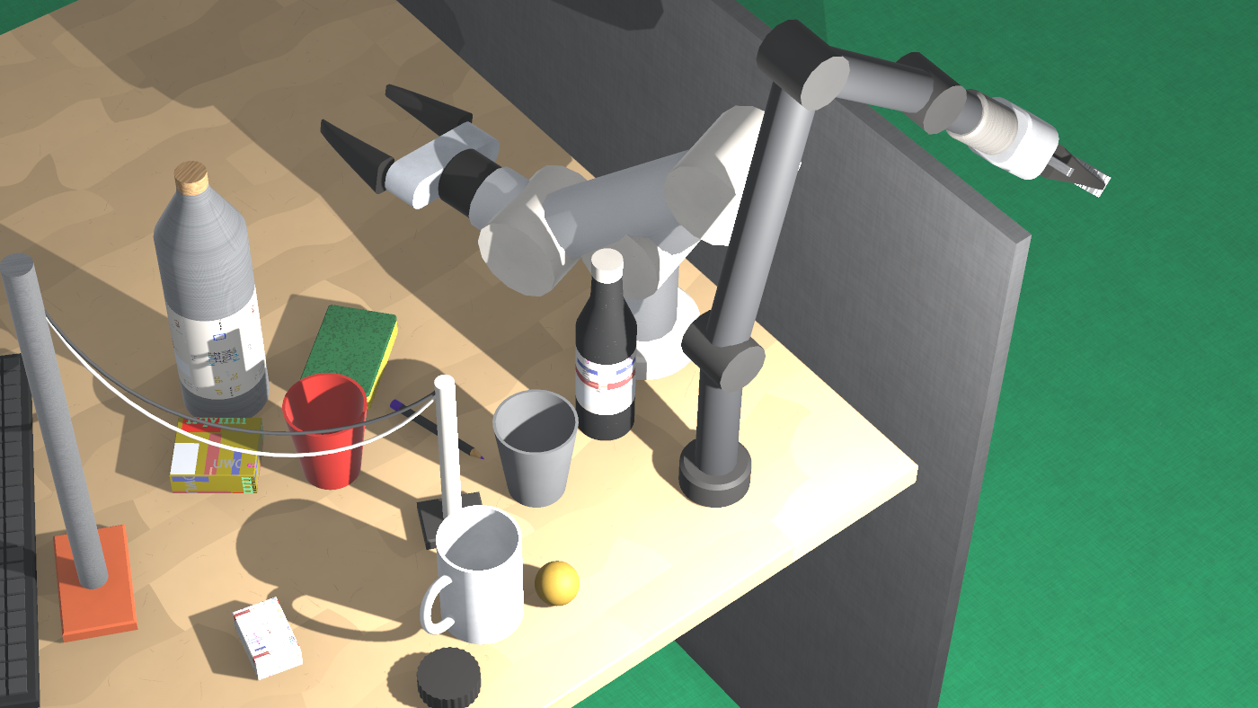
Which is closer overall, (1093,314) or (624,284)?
(624,284)

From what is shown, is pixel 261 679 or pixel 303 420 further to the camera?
pixel 303 420

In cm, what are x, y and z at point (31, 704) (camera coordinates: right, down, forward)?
(-54.5, 32.0, 220.3)

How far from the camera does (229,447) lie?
2198 millimetres

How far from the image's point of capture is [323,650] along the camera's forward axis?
2.258 meters

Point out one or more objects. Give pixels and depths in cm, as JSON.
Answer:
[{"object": "bottle", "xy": [211, 300], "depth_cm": 230.4}, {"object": "mug", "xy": [477, 593], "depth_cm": 220.6}]

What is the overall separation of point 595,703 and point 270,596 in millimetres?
1018

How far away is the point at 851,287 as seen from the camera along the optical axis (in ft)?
8.240

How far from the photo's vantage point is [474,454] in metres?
2.410

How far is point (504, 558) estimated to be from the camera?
2280 millimetres

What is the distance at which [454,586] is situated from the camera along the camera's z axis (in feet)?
7.246

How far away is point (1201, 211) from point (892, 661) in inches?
53.64

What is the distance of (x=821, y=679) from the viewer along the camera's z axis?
3.003m

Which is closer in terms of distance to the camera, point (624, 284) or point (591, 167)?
point (624, 284)

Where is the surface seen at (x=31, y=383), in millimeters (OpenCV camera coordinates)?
(-511, 25, 2066)

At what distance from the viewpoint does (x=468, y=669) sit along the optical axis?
2222 mm

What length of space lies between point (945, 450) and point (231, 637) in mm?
763

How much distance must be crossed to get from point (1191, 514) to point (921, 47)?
1060mm
